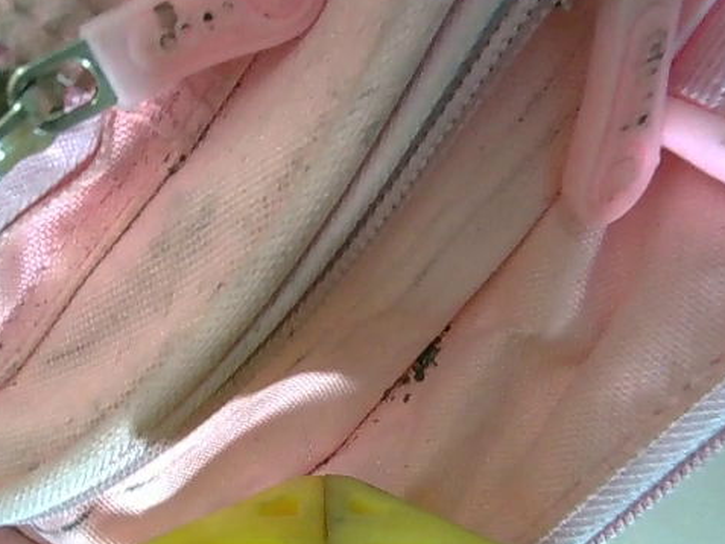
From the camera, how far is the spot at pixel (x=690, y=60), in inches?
Around 3.6 in
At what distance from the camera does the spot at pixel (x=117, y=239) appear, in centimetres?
Around 9.0 cm
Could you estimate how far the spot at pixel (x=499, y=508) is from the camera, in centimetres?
Around 9.3 cm
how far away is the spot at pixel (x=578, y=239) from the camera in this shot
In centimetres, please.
Around 9.7 cm
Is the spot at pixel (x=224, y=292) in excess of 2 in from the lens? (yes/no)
Yes
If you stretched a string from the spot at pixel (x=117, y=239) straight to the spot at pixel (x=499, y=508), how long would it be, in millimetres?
Around 72 mm
